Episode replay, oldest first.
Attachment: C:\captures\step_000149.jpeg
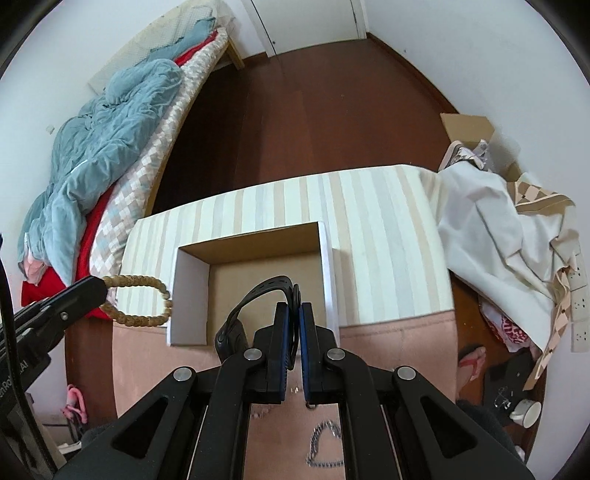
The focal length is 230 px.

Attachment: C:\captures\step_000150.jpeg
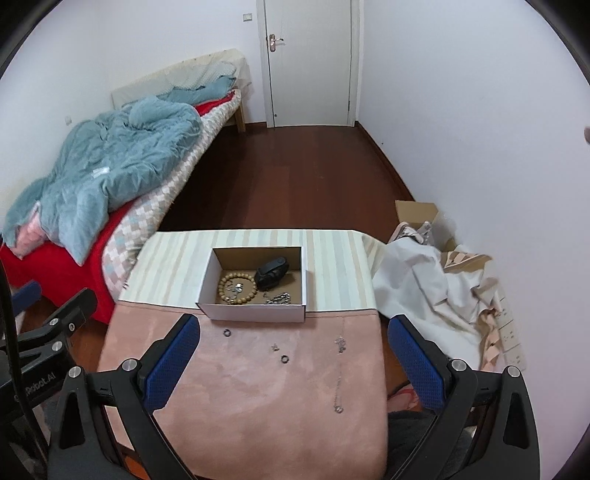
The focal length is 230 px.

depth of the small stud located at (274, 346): 14.4 inches
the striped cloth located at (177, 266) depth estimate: 19.1 inches
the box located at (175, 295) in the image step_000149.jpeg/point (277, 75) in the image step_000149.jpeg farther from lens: point (277, 75) in the image step_000149.jpeg
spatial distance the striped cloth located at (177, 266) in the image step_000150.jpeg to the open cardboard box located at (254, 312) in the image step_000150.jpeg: 9.9 inches
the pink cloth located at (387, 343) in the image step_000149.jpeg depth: 8.6 inches
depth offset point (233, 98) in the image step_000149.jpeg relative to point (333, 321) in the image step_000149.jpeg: 45.0 inches
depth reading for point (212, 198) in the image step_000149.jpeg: 14.3 inches
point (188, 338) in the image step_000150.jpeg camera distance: 3.6 inches
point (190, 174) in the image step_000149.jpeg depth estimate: 43.5 inches
